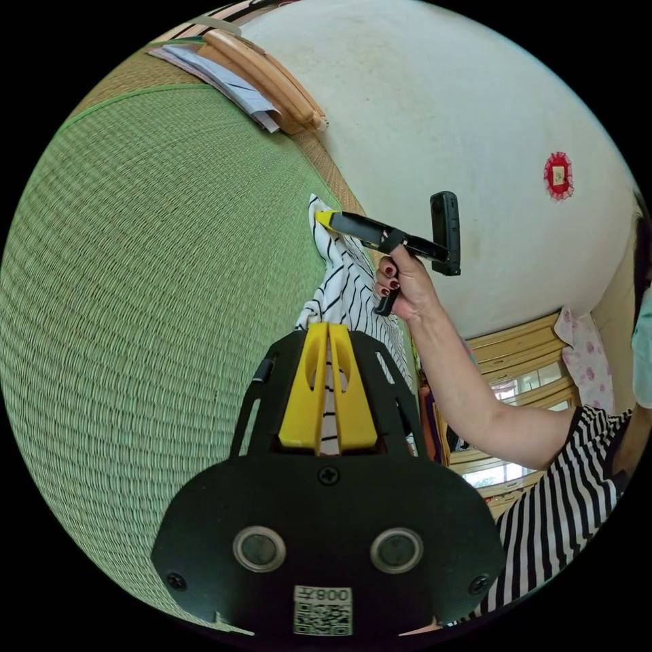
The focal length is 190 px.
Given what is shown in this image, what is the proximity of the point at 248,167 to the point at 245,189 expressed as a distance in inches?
2.18

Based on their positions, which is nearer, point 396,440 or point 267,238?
point 396,440

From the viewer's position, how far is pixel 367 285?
44.7 centimetres

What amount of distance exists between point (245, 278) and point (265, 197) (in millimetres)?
140

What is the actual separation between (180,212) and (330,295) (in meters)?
0.205

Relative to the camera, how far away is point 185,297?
0.357 feet

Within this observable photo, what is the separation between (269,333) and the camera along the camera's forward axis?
0.175m

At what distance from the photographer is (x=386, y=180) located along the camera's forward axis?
665mm

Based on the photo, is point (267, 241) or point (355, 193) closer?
point (267, 241)

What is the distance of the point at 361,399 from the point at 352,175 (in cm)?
91.2

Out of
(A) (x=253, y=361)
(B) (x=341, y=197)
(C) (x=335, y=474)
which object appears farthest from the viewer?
(B) (x=341, y=197)

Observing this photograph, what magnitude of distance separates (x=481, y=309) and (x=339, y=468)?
1895 mm

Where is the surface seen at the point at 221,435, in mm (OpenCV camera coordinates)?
(-73, 71, 107)

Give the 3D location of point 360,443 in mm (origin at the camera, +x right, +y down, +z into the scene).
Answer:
(11, 40, 62)

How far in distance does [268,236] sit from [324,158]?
1.917ft

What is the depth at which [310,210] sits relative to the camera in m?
0.313

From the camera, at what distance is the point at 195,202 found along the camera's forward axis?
12.0cm

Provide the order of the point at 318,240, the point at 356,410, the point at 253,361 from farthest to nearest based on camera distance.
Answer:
the point at 318,240, the point at 253,361, the point at 356,410

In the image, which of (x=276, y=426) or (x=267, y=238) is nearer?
(x=276, y=426)

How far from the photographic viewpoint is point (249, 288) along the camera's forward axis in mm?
165

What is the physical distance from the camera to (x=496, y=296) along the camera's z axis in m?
1.209

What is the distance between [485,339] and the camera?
166.2 centimetres

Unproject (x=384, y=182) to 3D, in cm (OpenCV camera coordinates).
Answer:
(24.4, -65.2, 67.3)
